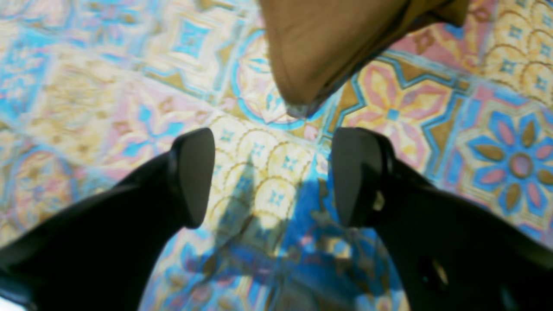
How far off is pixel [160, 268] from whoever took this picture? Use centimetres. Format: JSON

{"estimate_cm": 18.3}

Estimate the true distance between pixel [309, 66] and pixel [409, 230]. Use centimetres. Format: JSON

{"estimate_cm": 9.8}

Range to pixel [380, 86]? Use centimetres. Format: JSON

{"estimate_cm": 16.7}

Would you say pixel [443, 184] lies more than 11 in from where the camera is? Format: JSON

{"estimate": false}

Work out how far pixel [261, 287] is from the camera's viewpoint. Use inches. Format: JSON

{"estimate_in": 6.7}

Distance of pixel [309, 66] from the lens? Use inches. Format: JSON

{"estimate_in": 5.2}

